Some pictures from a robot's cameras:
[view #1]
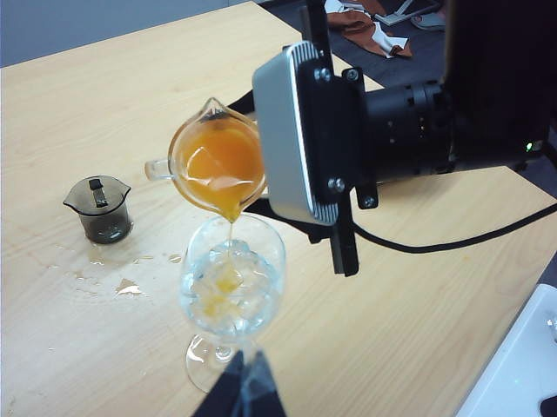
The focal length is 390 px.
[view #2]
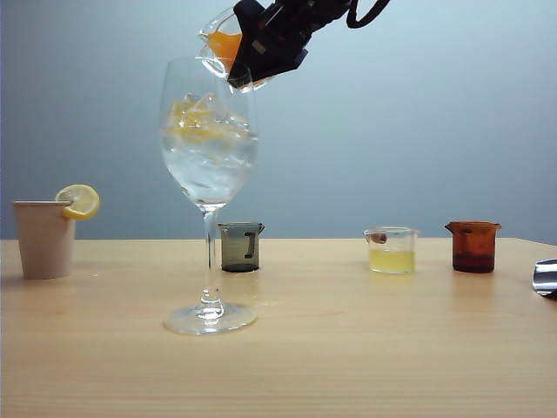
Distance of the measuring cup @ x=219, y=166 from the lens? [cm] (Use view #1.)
23.8 centimetres.
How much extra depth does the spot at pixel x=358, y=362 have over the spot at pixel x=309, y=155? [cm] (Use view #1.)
26.6 centimetres.
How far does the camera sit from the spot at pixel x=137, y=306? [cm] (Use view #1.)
43.2 centimetres.
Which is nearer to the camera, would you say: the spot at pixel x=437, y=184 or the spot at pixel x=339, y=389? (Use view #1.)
The spot at pixel x=339, y=389.
